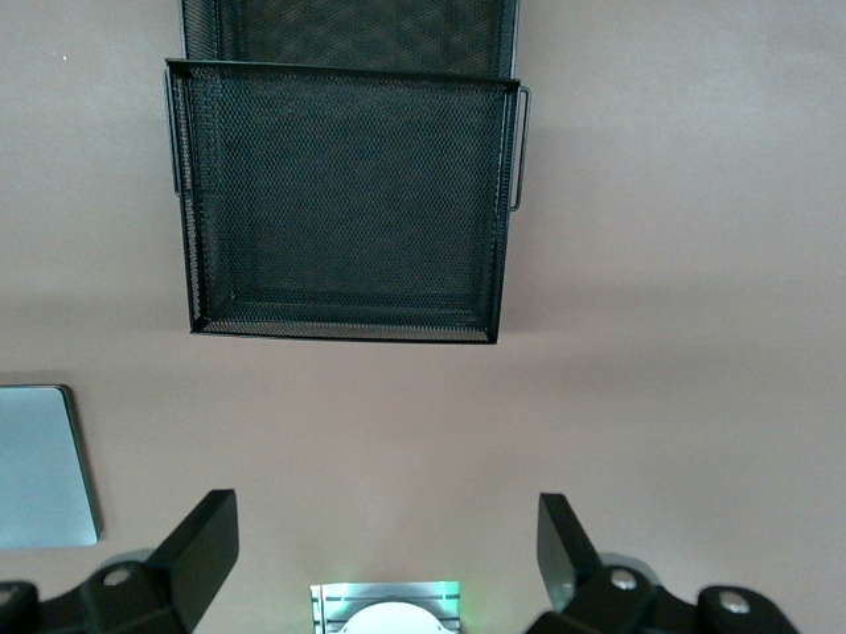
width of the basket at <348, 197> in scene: 253 millimetres
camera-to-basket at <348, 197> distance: 445 millimetres
